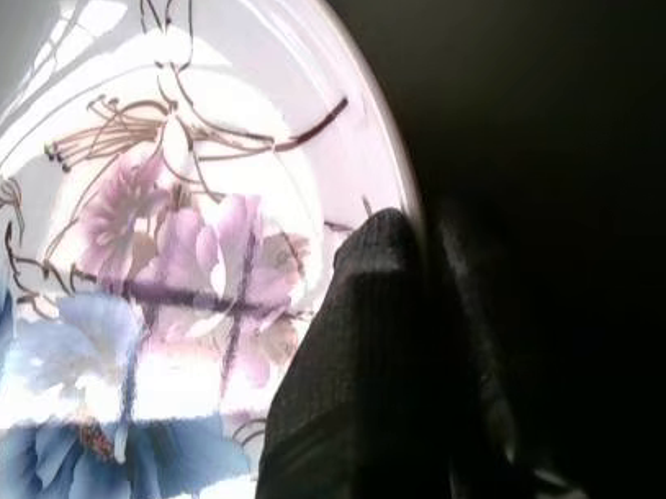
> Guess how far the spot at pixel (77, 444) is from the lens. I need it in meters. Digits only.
0.150
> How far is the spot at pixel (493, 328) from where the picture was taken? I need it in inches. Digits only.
2.6
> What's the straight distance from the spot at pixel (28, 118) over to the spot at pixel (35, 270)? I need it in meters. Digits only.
0.042
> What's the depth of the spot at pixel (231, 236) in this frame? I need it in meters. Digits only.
0.138
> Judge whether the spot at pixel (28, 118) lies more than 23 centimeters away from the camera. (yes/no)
no
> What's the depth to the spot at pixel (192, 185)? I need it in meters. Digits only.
0.147
